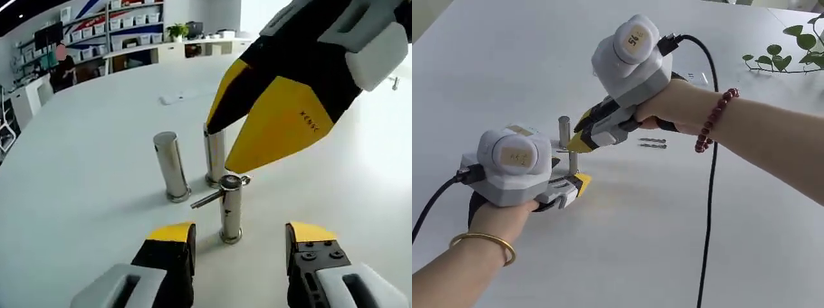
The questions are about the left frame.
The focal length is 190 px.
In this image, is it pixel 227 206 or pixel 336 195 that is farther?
pixel 336 195

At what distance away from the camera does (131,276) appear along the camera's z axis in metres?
0.060

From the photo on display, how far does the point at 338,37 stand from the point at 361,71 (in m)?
0.017

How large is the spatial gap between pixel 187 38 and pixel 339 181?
3.785 meters

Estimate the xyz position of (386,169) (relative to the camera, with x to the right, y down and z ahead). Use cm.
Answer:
(24.6, 2.8, 17.6)

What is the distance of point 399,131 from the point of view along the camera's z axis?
250 mm

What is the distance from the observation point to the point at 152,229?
15.7 cm

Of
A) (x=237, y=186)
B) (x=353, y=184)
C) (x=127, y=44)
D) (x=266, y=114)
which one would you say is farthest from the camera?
(x=127, y=44)

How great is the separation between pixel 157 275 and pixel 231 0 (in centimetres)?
518.7

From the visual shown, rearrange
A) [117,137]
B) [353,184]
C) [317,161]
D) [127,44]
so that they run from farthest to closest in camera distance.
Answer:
1. [127,44]
2. [117,137]
3. [317,161]
4. [353,184]

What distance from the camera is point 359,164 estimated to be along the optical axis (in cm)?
19.4

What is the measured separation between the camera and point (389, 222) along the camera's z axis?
0.118 meters

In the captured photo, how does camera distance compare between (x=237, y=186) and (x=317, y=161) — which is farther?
(x=317, y=161)

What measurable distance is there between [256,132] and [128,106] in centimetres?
38.8

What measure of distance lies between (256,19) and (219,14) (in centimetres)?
153.9

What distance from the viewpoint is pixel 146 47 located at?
259.2 cm

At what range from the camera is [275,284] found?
10.9 cm

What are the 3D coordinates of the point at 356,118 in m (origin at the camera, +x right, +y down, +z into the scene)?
(0.305, -0.069, 0.300)

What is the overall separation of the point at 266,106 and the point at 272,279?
121 millimetres

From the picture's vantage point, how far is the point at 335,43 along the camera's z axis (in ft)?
0.172

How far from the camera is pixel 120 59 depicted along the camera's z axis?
13.153 feet

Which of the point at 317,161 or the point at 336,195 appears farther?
the point at 317,161

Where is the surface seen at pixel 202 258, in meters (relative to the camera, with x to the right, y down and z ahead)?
(-0.006, 0.081, 0.134)
